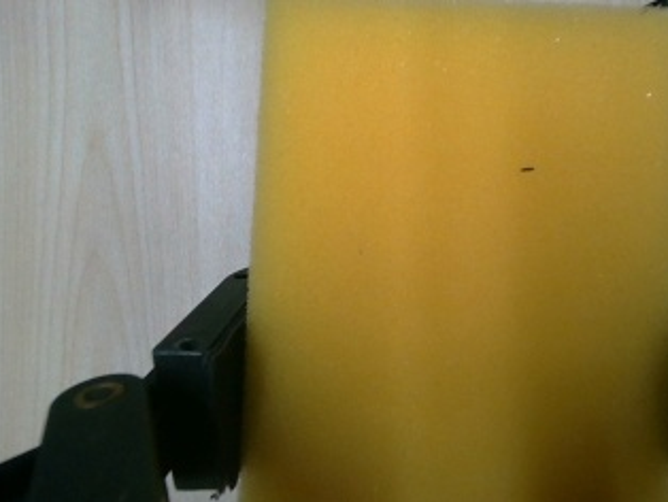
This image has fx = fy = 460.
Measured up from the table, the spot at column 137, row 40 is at 0.0 in.
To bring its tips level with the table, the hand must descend 2.4 in.
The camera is 6.8 in above the table.
